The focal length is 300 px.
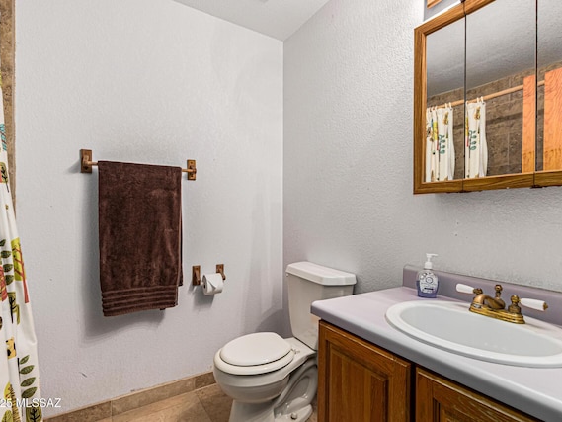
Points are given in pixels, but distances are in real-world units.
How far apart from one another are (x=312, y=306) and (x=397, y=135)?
85 centimetres

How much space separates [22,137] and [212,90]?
1.02 meters

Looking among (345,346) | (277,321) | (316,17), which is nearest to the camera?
(345,346)

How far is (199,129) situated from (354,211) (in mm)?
1096

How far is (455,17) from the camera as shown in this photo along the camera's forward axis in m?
1.09

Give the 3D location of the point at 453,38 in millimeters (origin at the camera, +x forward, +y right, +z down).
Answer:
(1123, 659, -658)

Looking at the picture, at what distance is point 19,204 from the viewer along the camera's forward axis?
150cm

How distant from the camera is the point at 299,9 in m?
1.86

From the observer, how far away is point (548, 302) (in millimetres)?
870

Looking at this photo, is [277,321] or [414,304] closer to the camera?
[414,304]

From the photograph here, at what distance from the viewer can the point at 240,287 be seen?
2085 mm

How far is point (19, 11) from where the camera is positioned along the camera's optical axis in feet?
4.89

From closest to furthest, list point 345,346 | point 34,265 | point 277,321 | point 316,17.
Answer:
point 345,346
point 34,265
point 316,17
point 277,321

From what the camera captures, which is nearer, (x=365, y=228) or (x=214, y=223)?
(x=365, y=228)

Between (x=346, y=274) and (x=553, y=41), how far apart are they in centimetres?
120

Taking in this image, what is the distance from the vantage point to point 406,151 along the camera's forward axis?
1328mm

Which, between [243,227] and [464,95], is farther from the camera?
[243,227]

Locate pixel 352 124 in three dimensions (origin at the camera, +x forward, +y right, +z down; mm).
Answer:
(1621, 388, -472)

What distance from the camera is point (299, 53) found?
2056mm

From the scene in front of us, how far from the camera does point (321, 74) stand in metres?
1.85

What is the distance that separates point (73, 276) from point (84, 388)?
23.7 inches

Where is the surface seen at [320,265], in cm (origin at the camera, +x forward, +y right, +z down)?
(182, 24, 33)

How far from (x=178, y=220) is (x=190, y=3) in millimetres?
1308
